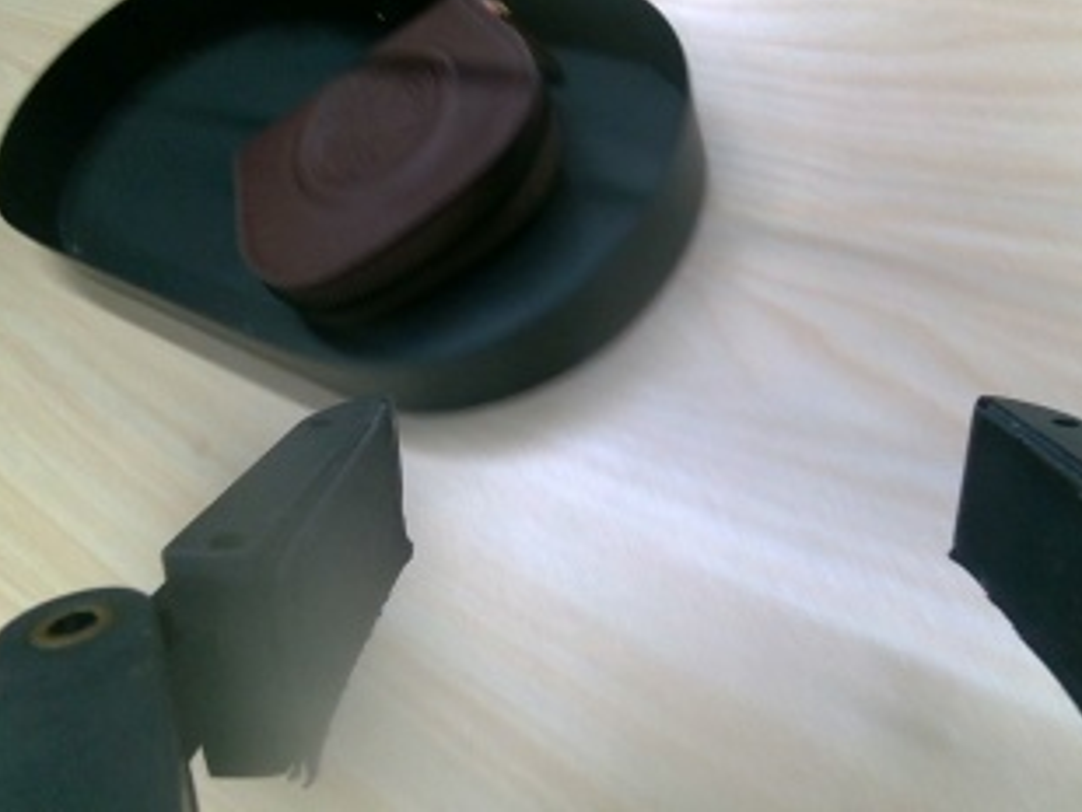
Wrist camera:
In reality, the brown leather zip pouch at pixel (393, 180) is 4.1 inches wide.
The brown leather zip pouch at pixel (393, 180) is at a depth of 8.7 inches.
